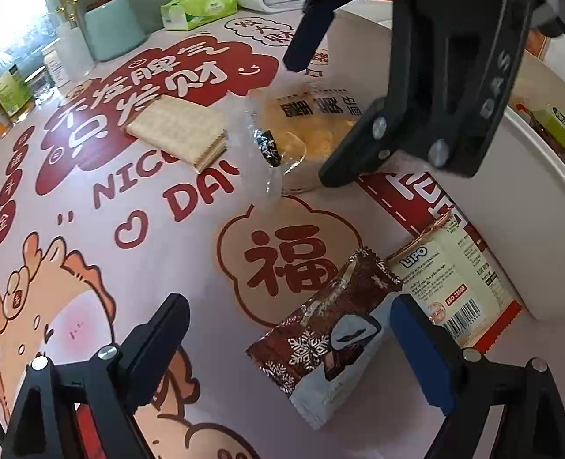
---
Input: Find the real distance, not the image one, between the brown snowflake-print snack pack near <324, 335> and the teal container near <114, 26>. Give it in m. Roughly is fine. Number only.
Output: 0.54
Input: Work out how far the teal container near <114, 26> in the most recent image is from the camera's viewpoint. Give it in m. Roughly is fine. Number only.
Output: 0.30
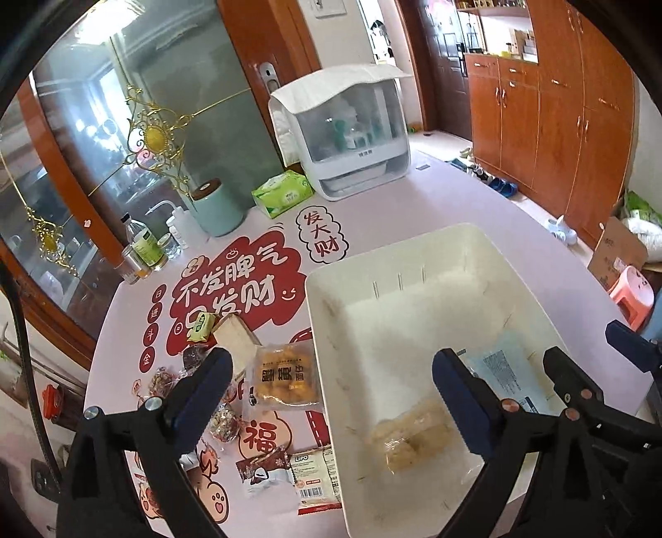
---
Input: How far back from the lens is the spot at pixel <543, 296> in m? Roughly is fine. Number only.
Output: 0.27
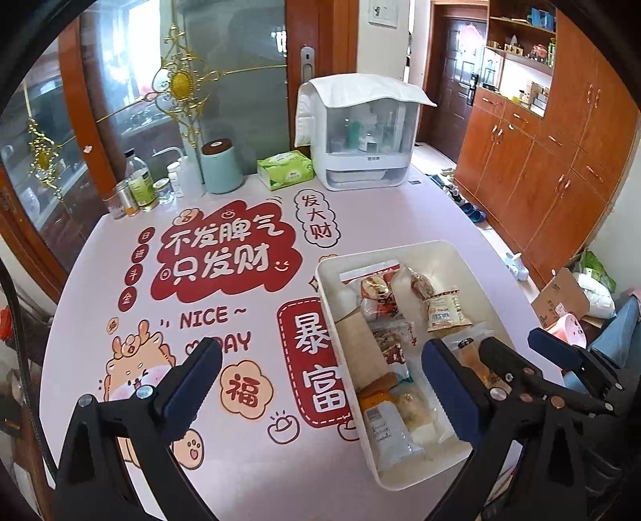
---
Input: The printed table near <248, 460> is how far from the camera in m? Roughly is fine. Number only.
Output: 0.23
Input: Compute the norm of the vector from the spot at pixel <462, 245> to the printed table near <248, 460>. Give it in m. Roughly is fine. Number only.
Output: 0.56
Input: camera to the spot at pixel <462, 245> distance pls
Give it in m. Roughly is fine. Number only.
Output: 0.48
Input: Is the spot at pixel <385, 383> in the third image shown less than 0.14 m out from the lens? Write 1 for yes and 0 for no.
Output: 0
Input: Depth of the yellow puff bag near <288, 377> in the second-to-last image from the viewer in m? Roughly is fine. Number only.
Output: 0.27
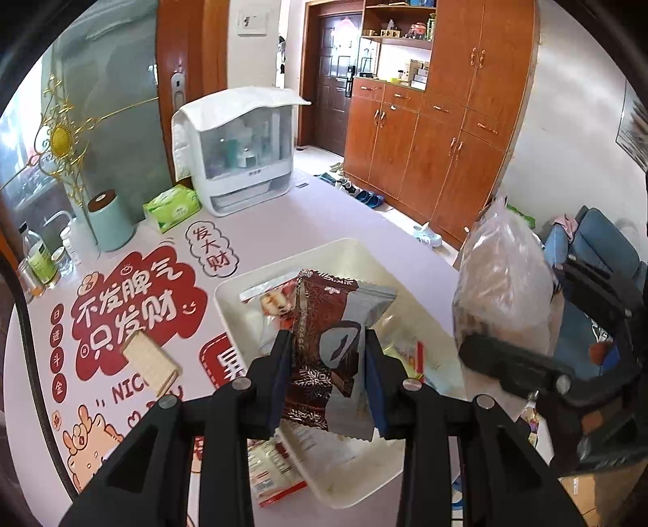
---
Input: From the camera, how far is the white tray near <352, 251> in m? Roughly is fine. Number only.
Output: 0.40
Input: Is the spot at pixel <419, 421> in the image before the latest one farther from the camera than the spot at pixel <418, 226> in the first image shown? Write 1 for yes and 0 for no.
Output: 1
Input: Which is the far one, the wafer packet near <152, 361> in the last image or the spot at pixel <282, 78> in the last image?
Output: spot at pixel <282, 78> in the last image
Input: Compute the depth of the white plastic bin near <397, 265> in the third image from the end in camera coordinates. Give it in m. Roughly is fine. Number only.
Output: 0.32
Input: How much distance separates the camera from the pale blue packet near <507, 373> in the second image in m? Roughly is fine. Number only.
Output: 0.21
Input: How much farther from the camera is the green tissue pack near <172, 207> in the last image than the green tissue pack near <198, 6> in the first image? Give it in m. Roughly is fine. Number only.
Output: 0.15
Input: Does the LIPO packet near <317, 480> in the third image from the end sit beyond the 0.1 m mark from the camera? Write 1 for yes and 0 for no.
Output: 1
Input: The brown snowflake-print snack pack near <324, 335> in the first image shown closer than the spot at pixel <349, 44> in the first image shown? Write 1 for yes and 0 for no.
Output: 1
